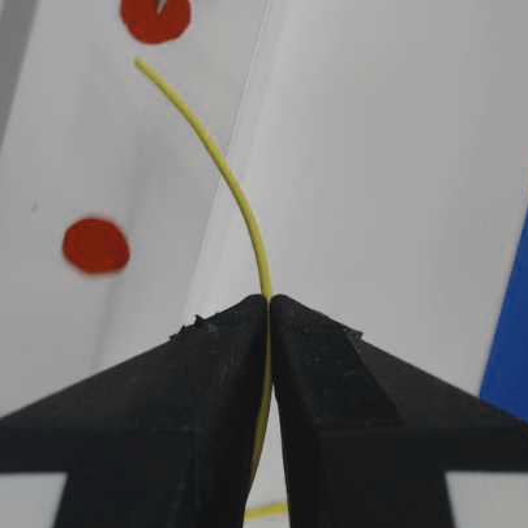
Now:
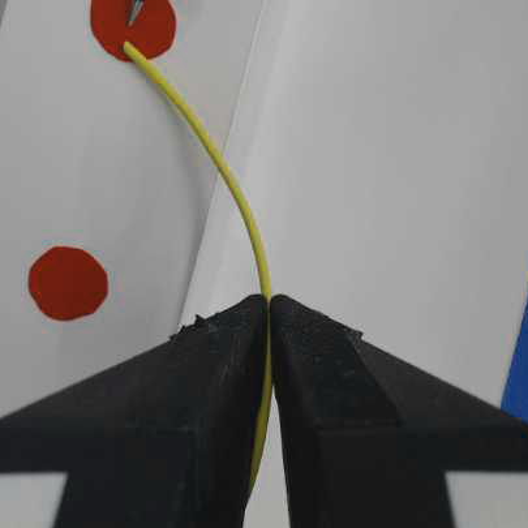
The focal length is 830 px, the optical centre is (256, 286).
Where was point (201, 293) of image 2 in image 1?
[268, 43]
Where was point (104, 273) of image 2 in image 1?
[188, 1]
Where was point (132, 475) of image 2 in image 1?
on the gripper
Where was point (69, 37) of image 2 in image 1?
out of view
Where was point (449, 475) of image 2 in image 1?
on the gripper
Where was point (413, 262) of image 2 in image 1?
[458, 27]
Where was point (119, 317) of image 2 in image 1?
[200, 42]
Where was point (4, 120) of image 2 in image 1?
out of view
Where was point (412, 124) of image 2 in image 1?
out of view
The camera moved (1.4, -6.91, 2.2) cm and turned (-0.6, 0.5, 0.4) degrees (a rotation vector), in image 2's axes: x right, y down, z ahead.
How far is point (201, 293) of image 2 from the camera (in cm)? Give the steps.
Match in image 1: (268, 43)
Lens distortion: small
Without the rotation = (268, 43) rotated by (0.6, -0.5, -0.4) degrees = (259, 34)
Shift in y = 34 - 293 = -259 px
Pixels from centre = 34 - 286 = -252 px
Depth = (focal length * move down - pixels from centre * move ahead) / shift = (830 * (-6.91) - (-252) * 2.2) / (-259) = (-5735.3 - (-554.4)) / (-259) = -5180.9 / (-259) = 20.0 cm
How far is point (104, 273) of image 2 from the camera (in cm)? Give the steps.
Match in image 1: (188, 1)
Lens distortion: small
Without the rotation = (188, 1) rotated by (0.6, -0.5, -0.4) degrees = (178, -8)
Shift in y = -8 - 273 = -281 px
Pixels from centre = -8 - 286 = -294 px
Depth = (focal length * move down - pixels from centre * move ahead) / shift = (830 * (-6.91) - (-294) * 2.2) / (-281) = (-5735.3 - (-646.8)) / (-281) = -5088.5 / (-281) = 18.1 cm
